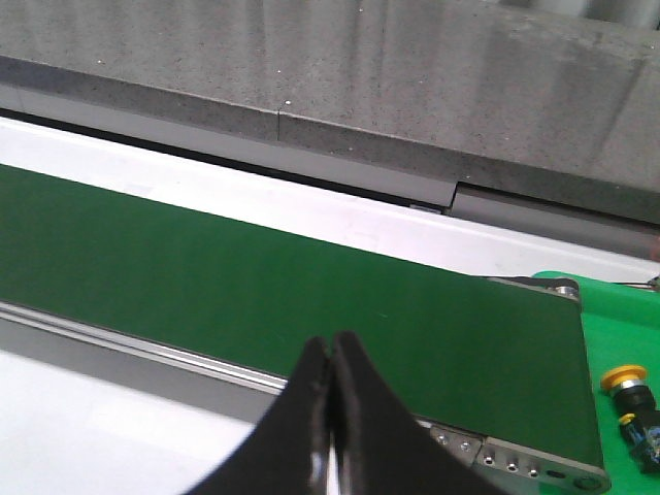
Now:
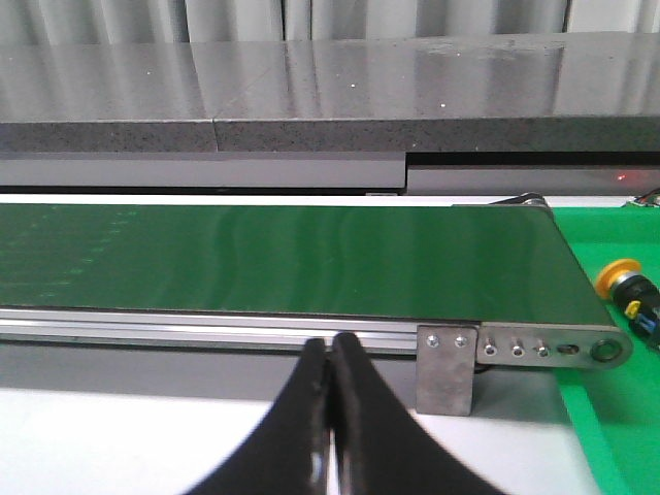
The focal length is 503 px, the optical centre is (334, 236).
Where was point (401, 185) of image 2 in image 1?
[447, 204]
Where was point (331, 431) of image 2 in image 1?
on the gripper
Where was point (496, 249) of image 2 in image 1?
[518, 345]
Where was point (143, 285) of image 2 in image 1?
[202, 320]
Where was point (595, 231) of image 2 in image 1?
[619, 310]
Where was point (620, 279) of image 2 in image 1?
[624, 385]
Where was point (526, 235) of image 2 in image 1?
[549, 333]
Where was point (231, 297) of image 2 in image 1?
[276, 353]
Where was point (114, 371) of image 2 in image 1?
[166, 373]
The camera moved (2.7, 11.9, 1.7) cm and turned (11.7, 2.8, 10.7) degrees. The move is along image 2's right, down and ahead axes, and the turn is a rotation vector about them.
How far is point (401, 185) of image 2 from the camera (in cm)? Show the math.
Match in image 1: (447, 204)
Lens distortion: small
Corrected for the turn = (447, 204) rotated by (-11.7, -2.8, -10.7) degrees = (424, 288)
Disparity in y = 288 − 185 = 103 px
Pixels from centre = 288 − 236 = 52 px
Depth = (focal length × move down − pixels from centre × move ahead) ÷ disparity = (503 × 11.9 − 52 × 1.7) ÷ 103 = (5985.7 − 88.4) ÷ 103 = 5897.3 ÷ 103 = 57.3 cm
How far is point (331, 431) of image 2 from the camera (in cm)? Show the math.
Match in image 1: it moves with the camera, so can't triangulate
Depth ≈ 8.8 cm
